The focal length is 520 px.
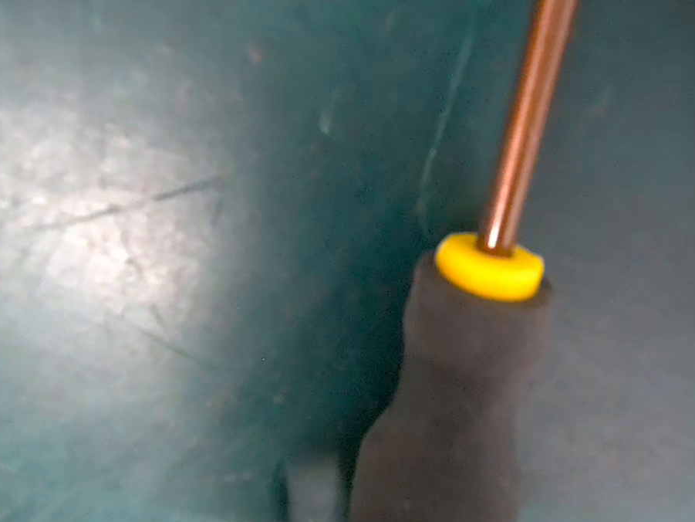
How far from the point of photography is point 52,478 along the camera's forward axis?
0.316 feet

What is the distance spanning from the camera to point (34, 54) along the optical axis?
0.228ft

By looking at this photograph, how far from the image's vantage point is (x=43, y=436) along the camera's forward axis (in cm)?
9.3

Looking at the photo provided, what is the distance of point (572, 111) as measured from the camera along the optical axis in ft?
0.252

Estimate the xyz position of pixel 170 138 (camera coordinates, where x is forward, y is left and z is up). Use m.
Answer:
(0.074, 0.025, 0.016)

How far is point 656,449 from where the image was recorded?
103 mm

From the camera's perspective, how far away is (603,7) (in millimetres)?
72

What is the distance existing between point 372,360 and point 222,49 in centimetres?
5.1

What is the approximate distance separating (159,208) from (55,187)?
0.048 ft

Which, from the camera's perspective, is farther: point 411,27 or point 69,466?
point 69,466

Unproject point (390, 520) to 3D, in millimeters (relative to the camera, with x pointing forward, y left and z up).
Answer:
(75, -6, -35)

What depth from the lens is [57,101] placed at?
0.072 metres

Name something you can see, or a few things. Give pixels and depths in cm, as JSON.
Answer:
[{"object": "screwdriver", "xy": [453, 415], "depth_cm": 7.4}]

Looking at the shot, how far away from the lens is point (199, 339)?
87 millimetres

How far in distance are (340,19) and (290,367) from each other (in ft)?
0.170

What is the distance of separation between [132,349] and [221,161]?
0.034m

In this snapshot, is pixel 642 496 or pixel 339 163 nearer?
pixel 339 163
